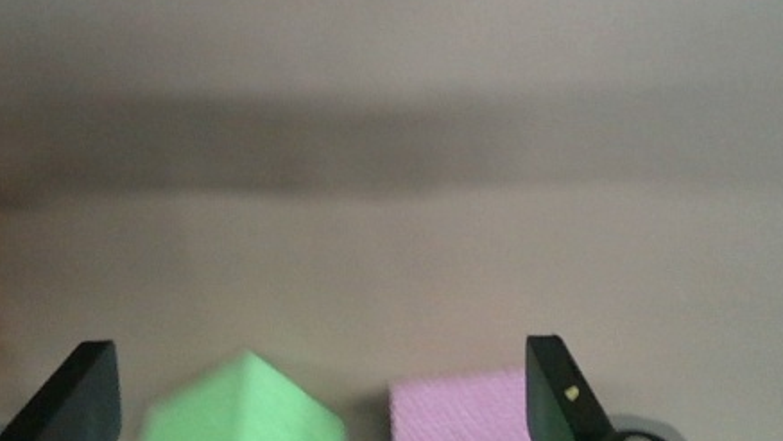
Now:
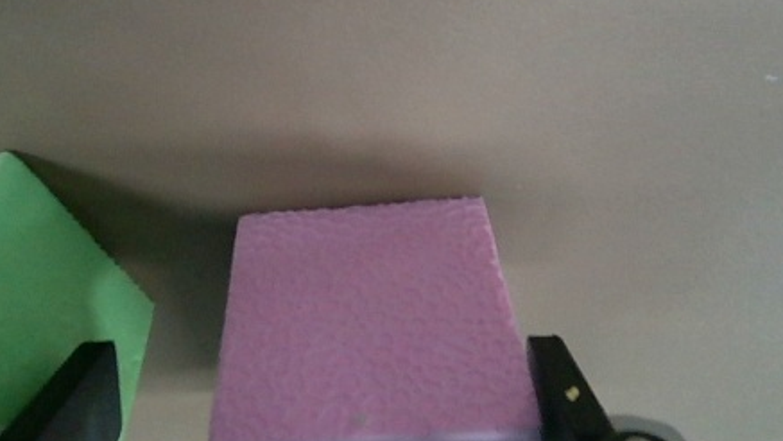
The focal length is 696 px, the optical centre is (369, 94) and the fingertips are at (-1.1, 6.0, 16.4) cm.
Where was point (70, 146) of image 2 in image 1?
[281, 342]
